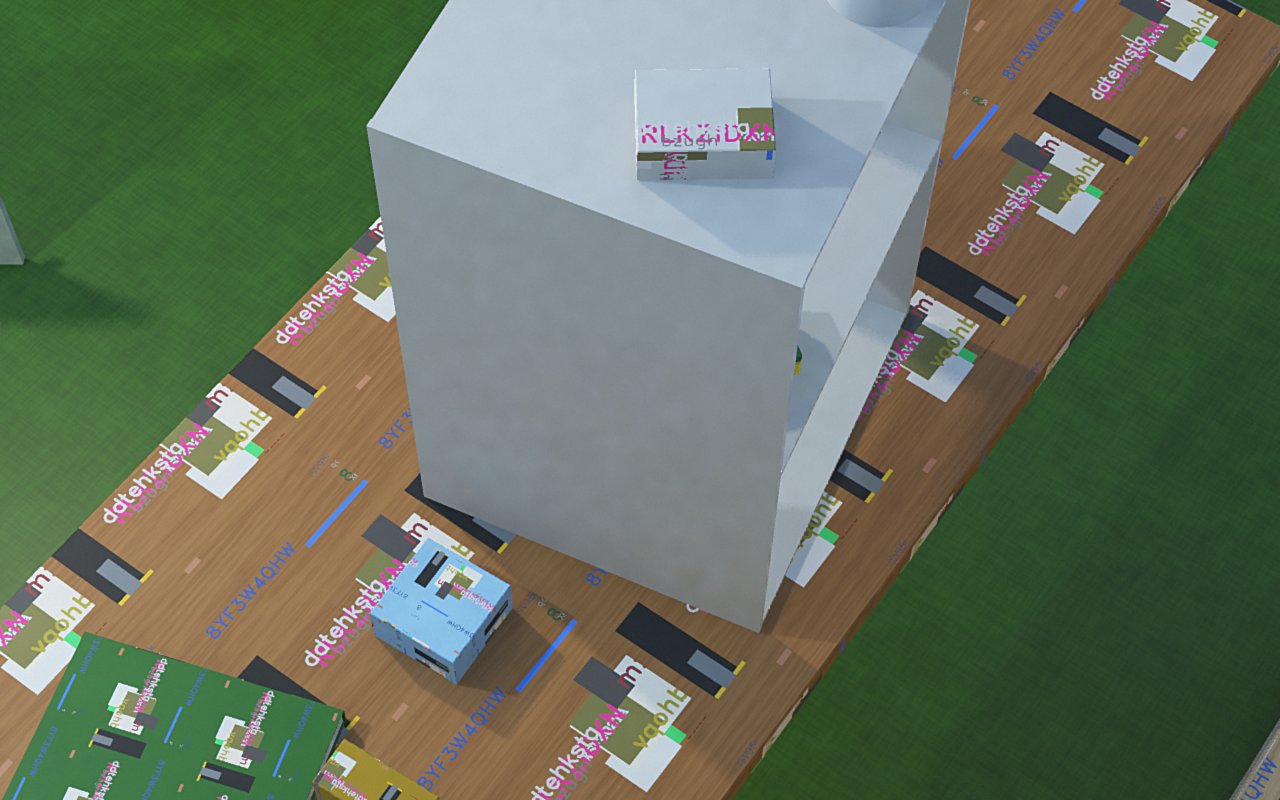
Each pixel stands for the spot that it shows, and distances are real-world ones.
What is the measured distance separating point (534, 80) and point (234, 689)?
0.608 metres

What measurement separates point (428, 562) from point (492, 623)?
0.243 ft

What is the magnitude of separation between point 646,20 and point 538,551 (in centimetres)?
54.7

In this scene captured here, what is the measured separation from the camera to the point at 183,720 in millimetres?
1826

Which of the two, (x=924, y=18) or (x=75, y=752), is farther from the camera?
(x=75, y=752)

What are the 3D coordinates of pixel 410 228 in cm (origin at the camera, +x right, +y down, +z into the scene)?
(-16.3, -12.2, 159.7)

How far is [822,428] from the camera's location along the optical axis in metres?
1.988

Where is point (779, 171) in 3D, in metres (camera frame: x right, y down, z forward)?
(0.093, -0.152, 1.496)

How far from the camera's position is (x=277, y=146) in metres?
3.240

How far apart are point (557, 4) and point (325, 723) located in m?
0.629

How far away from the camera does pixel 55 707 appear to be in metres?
1.831

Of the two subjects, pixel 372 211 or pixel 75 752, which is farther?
pixel 372 211

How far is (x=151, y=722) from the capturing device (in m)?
1.824

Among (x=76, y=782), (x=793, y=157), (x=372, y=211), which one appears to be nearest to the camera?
(x=793, y=157)

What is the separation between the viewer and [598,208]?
1478 millimetres

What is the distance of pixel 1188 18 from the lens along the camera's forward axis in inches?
88.41

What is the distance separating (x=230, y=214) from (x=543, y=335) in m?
1.634

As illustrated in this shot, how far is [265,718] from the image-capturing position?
182.7 cm

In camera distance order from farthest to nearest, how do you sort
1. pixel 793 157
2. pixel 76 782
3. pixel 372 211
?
pixel 372 211, pixel 76 782, pixel 793 157

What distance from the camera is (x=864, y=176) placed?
71.39 inches

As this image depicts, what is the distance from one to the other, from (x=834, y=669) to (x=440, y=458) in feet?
3.498

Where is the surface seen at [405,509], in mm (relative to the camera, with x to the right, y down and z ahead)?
(-204, 95, 1951)
